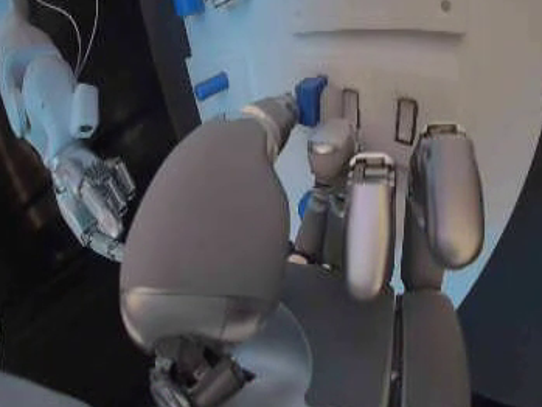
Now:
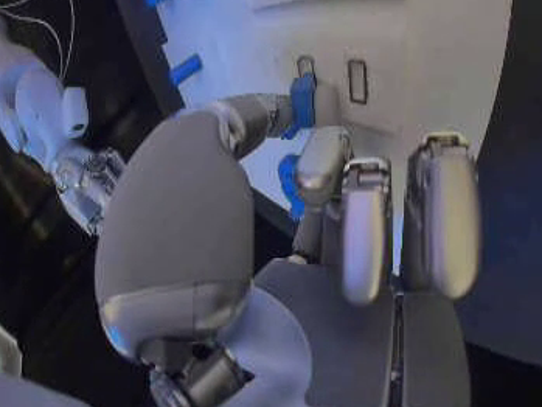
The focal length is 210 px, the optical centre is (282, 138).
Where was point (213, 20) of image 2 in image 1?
[247, 40]
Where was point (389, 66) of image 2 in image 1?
[439, 107]
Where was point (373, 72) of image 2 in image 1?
[423, 113]
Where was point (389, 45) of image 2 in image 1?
[441, 87]
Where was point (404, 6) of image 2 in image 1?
[459, 50]
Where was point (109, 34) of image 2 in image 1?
[129, 40]
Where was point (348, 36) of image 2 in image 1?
[400, 73]
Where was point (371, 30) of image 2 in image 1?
[425, 69]
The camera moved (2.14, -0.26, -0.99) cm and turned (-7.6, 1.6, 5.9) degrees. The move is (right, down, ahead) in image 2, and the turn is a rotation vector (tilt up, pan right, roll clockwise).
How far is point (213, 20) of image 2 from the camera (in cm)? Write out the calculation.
In image 1: (247, 40)
Lens distortion: too large to triangulate
Depth by eye ≈ 19.4 cm
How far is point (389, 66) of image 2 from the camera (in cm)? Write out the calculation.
In image 1: (439, 107)
Lens distortion: too large to triangulate
Depth by eye ≈ 10.4 cm
